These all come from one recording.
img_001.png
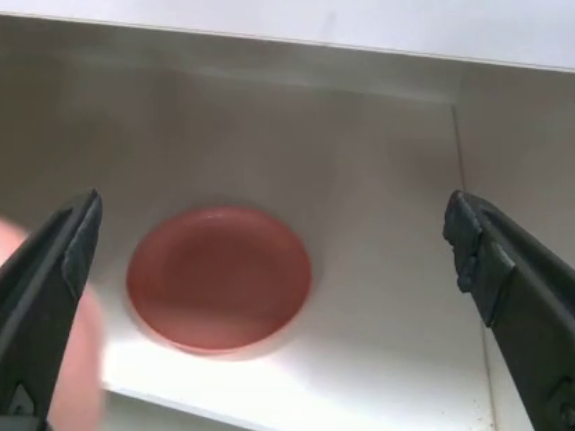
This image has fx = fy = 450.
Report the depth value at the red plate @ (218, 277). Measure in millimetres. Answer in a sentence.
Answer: The depth is 395 mm.
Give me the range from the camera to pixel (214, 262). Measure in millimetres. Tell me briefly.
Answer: Estimated at 405 mm.
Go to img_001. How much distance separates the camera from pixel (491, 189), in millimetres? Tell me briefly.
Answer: About 466 mm from the camera.
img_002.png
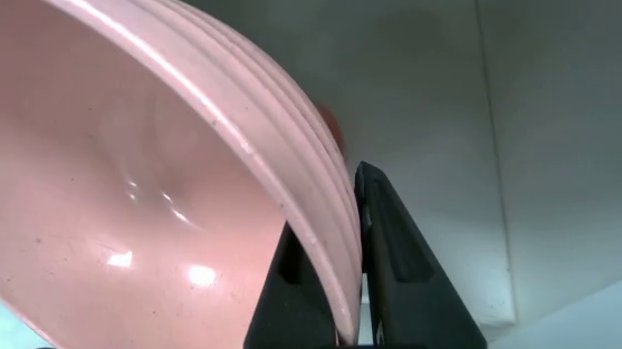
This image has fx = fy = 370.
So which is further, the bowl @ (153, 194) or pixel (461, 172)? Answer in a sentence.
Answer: Pixel (461, 172) is farther.
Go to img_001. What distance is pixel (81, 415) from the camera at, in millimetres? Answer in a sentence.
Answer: It's about 153 mm away.
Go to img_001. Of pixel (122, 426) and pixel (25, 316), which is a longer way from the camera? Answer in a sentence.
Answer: Pixel (122, 426) is further away.
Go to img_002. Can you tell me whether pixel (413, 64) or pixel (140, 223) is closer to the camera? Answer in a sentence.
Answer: It's pixel (140, 223).
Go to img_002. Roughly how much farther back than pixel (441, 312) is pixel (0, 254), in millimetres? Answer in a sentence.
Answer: Depth difference is 64 mm.
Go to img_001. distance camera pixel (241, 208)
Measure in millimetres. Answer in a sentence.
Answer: It's 438 mm away.
